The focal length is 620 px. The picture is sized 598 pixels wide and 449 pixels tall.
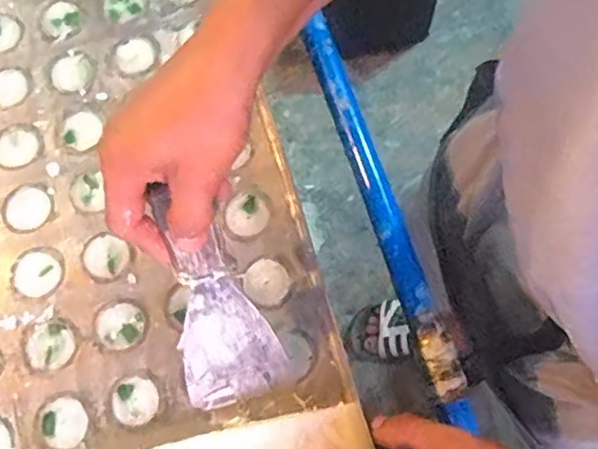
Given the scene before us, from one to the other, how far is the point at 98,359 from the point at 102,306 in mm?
40

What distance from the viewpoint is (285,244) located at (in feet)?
1.577

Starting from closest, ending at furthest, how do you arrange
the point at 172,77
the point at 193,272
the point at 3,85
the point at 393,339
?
the point at 172,77
the point at 193,272
the point at 3,85
the point at 393,339

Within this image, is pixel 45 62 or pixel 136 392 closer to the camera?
pixel 136 392

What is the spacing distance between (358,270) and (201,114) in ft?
3.381

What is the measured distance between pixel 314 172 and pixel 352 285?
0.933 feet

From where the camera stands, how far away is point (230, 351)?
1.433 ft

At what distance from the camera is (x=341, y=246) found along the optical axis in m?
1.368

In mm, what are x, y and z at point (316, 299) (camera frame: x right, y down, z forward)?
(13, 57, 470)

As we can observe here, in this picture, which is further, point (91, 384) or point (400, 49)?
point (400, 49)

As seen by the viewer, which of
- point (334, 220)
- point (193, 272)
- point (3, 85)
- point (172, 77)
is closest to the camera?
point (172, 77)

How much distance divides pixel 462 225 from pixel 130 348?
0.305 metres

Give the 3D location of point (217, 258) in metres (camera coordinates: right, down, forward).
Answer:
(-0.053, 0.022, 0.399)

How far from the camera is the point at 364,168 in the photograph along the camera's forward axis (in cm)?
51.4

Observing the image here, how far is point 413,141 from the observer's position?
4.834 feet

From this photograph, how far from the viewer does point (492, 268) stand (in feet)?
1.701

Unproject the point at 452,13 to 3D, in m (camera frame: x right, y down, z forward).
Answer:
(0.385, -0.529, 1.550)

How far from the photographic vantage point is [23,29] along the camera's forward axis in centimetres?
55.3

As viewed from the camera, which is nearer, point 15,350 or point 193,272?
point 193,272

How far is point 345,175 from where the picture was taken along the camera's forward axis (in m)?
1.435

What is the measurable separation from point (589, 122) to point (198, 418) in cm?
32.2

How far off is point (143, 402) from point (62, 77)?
0.940 feet

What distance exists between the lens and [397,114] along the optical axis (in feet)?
4.887
